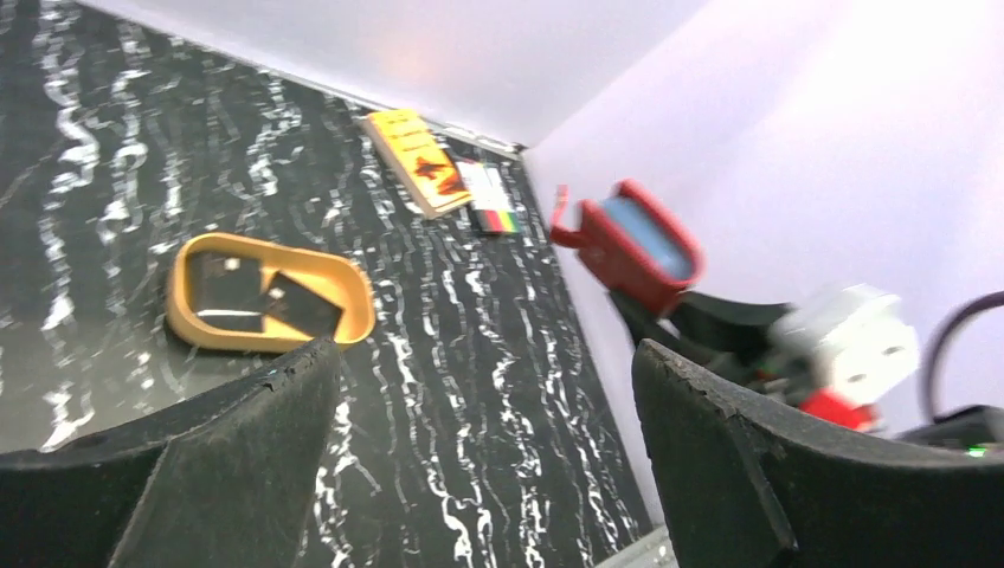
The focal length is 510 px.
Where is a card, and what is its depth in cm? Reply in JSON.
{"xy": [297, 307], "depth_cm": 53.8}
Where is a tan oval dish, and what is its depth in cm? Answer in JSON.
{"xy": [326, 272], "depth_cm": 56.9}
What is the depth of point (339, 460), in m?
0.501
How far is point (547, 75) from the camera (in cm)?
88.1
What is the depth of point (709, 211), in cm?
79.9
